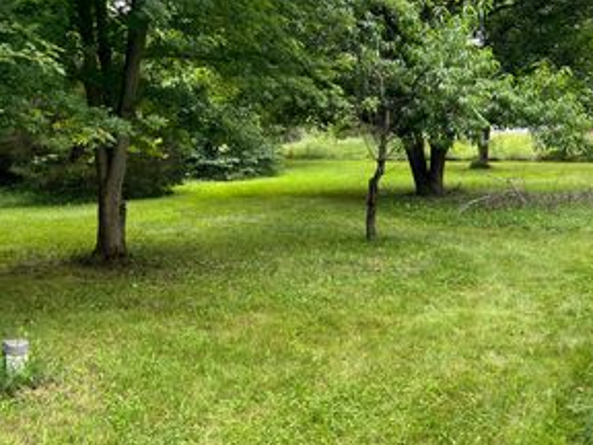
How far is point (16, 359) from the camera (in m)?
4.37
